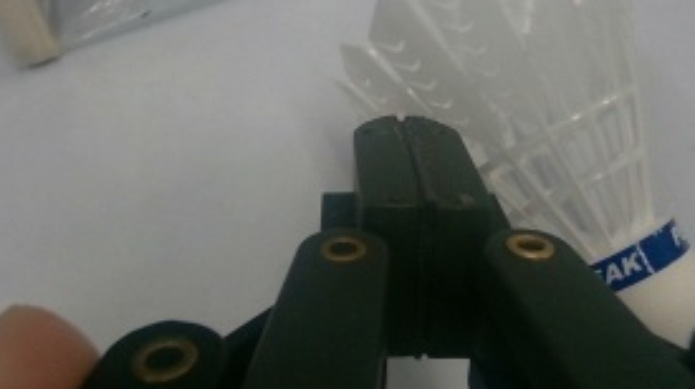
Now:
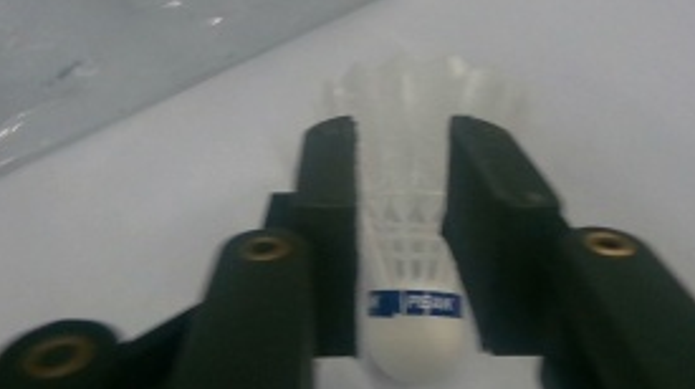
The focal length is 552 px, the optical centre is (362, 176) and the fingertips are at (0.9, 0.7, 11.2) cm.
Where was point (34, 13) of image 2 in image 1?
out of view
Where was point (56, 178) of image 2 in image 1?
[276, 15]
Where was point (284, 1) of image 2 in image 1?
out of view
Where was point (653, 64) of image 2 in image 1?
out of view
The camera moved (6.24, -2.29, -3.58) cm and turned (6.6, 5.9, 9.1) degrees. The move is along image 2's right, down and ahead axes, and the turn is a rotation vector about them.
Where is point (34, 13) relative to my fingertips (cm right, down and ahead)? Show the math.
Same point in image 1: out of view, so can't triangulate
Depth ≈ 23.7 cm
Right of the camera ≈ -14.3 cm
Down from the camera ≈ -7.1 cm
Offset = (right, down, depth) − fingertips = (-14.3, -7.1, 23.7) − (0.9, 0.7, 11.2) = (-15.2, -7.8, 12.5) cm
If I closed now, would that point be between the fingertips? no
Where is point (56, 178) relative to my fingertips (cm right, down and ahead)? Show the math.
Same point in image 1: (276, 15)
Lens distortion: small
With the camera's turn undone = (276, 15) rotated by (-6.6, -5.9, -9.1) degrees = (200, 99)
Parallax in x = 200 − 56 = 144 px
Pixels from centre = 200 − 362 = -162 px
Depth = (focal length × move right − pixels from centre × move ahead) / parallax = (552 × 6.24 − (-162) × (-3.58)) / 144 = (3444.48 − 579.96) / 144 = 2864.52 / 144 = 19.9 cm
Right of the camera = (x − centre x) × depth / focal length = (56 − 362) × 19.9 / 552 = -11.0 cm
Down from the camera = (y − centre y) × depth / focal length = (178 − 176) × 19.9 / 552 = 0.1 cm
Offset = (right, down, depth) − fingertips = (-11.0, 0.1, 19.9) − (0.9, 0.7, 11.2) = (-11.9, -0.6, 8.7) cm
If I closed now, would that point be between the fingertips? no
